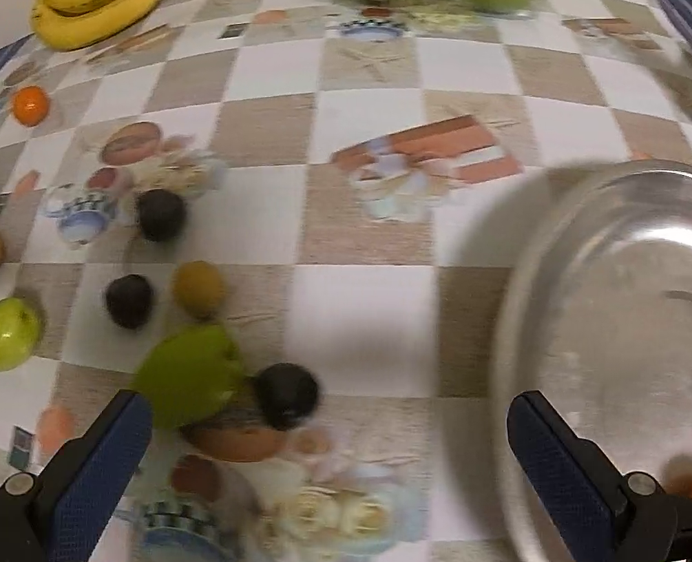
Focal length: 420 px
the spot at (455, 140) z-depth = 223mm
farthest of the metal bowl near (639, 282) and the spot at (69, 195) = the spot at (69, 195)
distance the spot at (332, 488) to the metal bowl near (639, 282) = 177mm
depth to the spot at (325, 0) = 306mm
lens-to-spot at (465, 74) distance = 247mm
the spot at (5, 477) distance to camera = 164mm
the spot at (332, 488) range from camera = 158mm
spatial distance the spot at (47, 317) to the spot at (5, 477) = 103mm
